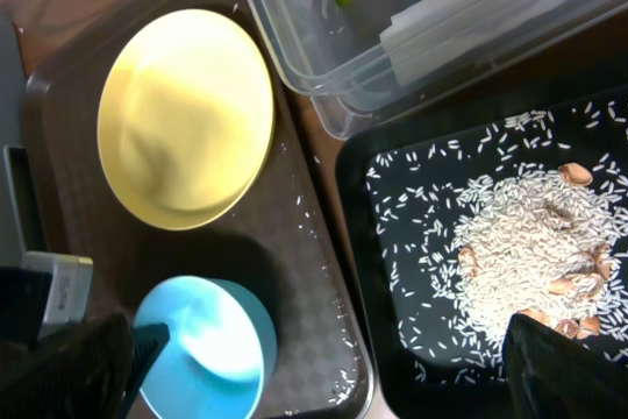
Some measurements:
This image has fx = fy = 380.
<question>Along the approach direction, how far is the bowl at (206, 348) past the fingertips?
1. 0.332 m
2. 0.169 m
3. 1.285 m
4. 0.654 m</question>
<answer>2. 0.169 m</answer>
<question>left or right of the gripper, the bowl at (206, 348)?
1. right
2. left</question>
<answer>2. left</answer>
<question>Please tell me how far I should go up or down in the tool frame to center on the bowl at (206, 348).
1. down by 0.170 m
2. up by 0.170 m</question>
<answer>1. down by 0.170 m</answer>
